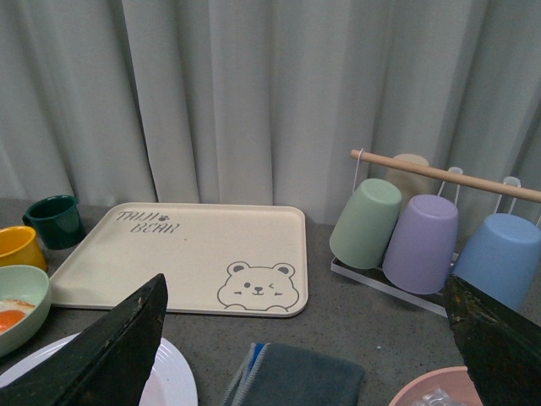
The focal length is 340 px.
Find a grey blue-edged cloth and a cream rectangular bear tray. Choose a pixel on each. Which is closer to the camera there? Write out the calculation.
Grey blue-edged cloth: at (296, 375), depth ~ 35.6 cm
Cream rectangular bear tray: at (204, 255), depth ~ 55.0 cm
Compare the depths: 35.6 < 55.0
Answer: grey blue-edged cloth
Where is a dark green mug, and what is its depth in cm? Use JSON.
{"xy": [55, 222], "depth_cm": 54.1}
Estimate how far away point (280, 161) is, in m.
0.611
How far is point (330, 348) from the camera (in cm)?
40.1
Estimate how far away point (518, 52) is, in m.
0.475
